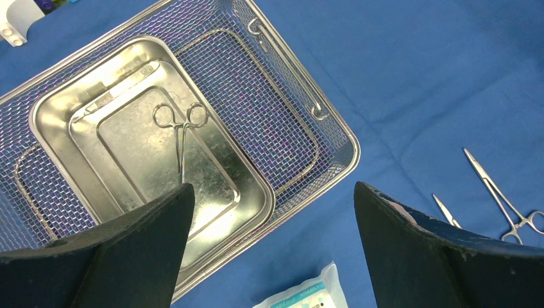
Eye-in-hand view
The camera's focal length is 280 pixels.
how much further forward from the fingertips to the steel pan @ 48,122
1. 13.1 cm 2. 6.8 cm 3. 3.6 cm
1

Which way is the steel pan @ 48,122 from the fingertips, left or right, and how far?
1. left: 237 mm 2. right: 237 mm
1

